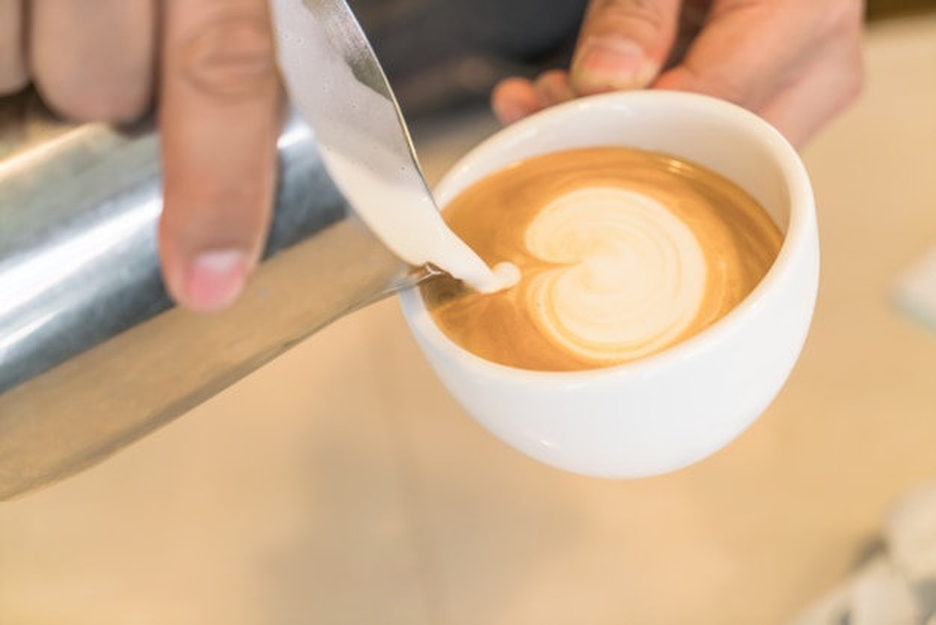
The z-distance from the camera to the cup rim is 0.317 meters.
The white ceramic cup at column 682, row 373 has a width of 0.094 meters.
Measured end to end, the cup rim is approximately 0.101 meters.
